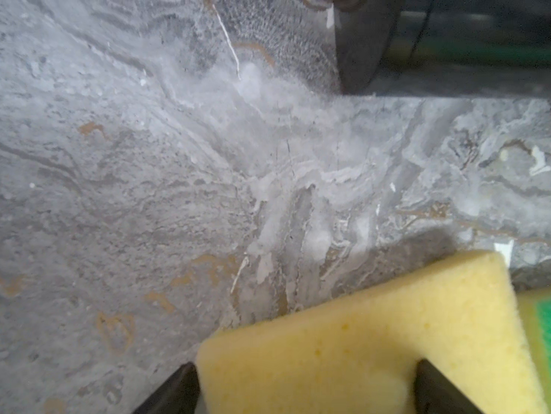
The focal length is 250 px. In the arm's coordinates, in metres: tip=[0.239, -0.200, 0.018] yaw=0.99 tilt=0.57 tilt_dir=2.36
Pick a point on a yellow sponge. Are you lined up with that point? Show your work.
Yellow sponge: at (306, 378)
Spot straight below the gripper: (304, 372)
Error right in the picture ~ -0.001 m
Error up in the picture ~ 0.003 m
Picture right, in the arm's axes = (cos(yaw), sin(yaw)) = (cos(0.99), sin(0.99)) = (0.549, 0.836)
Picture up, in the arm's axes = (-sin(yaw), cos(yaw)) = (-0.836, 0.549)
Move = error right * picture right + error up * picture up = -0.001 * (0.549, 0.836) + 0.003 * (-0.836, 0.549) = (-0.003, 0.001) m
Goal = tip + move = (0.239, -0.200) + (-0.003, 0.001) = (0.236, -0.199) m
Distance to move = sqrt((-0.003)**2 + 0.001**2) = 0.003 m
Lined up (within 0.02 m)? 0.003 < 0.02, so yes
